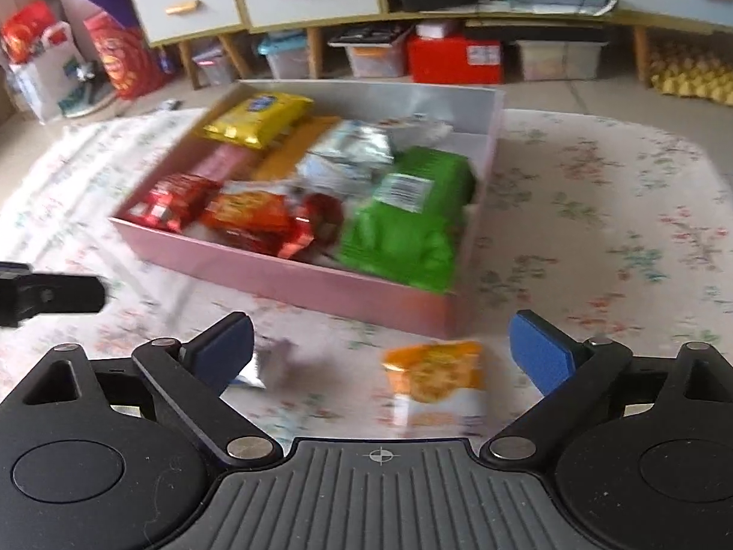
<question>If you ran a tape measure from the lens to each object, which of the yellow pack at pixel (x=259, y=119) or the orange snack pack at pixel (x=436, y=383) would give the larger reading?</question>
<answer>the yellow pack</answer>
<question>If the robot collected items in top-down order as shown in the photo, which of the yellow pack at pixel (x=259, y=119) or the orange snack pack at pixel (x=436, y=383) would be collected earlier?</question>
<answer>the yellow pack</answer>
<question>Looking from the camera, should the label 'the yellow pack at pixel (x=259, y=119) is on the right of the orange snack pack at pixel (x=436, y=383)' be rejected?</question>
<answer>yes</answer>
<question>Coming at the yellow pack at pixel (x=259, y=119) from the side opposite the orange snack pack at pixel (x=436, y=383): is that the right or left in the camera image?</question>
<answer>left</answer>
